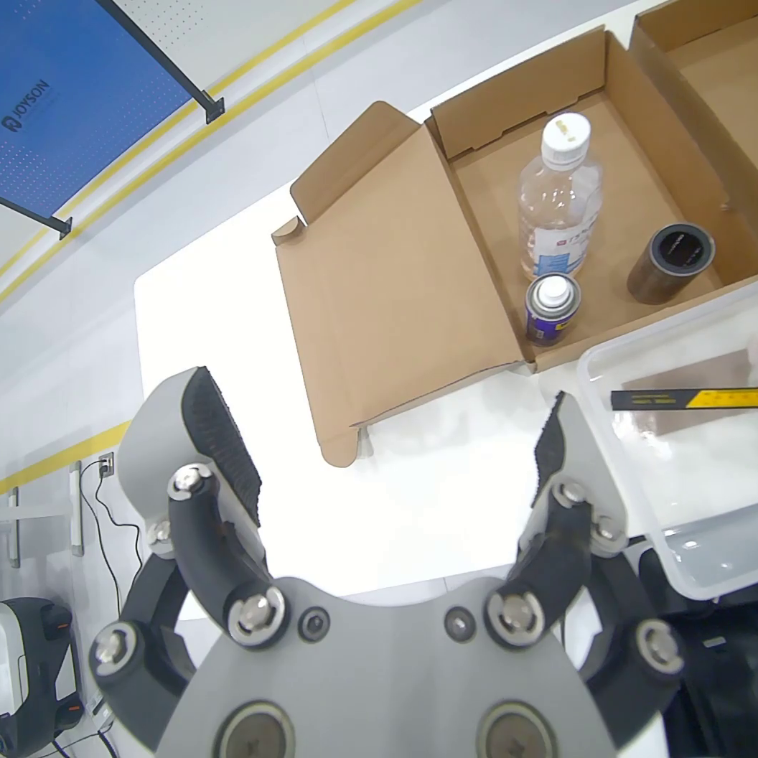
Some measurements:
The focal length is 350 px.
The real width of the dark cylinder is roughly 1.9 inches.
